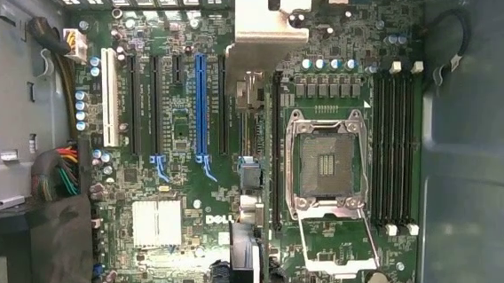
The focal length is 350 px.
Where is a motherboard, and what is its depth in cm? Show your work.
Pixel: (177, 218)
Endpoints: (93, 167), (418, 146)
Size in the image = √((418 - 93)² + (167 - 146)²) = 326 px
Actual size ≈ 30.4 cm
Depth = focal length · actual size / size in the image = 350 · 30.4 / 326 = 32.6 cm
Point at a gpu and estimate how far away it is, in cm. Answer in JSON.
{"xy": [242, 277], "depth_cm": 13.3}
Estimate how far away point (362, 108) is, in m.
0.325
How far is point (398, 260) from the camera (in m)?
0.336
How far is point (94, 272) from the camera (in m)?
0.319
